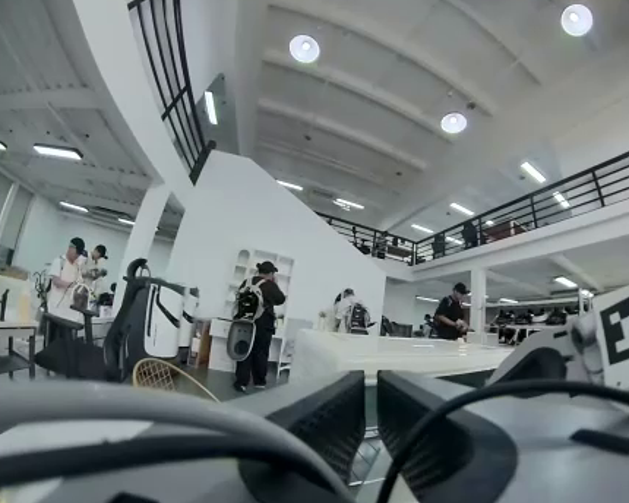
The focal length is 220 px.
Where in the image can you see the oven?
(378, 354)

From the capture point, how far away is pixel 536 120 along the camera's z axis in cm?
284.3

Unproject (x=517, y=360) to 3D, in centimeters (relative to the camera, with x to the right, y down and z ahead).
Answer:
(21.2, 12.1, 15.7)

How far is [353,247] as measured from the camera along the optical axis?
4407 millimetres

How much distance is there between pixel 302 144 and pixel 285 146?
0.59 metres

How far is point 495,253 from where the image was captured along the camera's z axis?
11.191ft

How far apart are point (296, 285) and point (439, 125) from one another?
551.9 cm

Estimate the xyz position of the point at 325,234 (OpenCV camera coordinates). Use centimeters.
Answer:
(20.5, -32.4, 424.5)

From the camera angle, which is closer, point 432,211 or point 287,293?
point 287,293

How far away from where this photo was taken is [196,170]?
4037 mm

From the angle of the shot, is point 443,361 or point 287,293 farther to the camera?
point 287,293

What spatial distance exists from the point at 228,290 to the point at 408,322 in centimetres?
589.0

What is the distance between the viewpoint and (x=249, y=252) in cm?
371.5

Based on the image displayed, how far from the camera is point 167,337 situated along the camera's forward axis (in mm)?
2285

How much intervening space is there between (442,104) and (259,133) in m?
5.38

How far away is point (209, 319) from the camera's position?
3294 mm

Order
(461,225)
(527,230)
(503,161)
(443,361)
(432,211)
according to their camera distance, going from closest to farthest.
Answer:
(443,361)
(527,230)
(503,161)
(461,225)
(432,211)

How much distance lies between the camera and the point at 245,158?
14.035ft
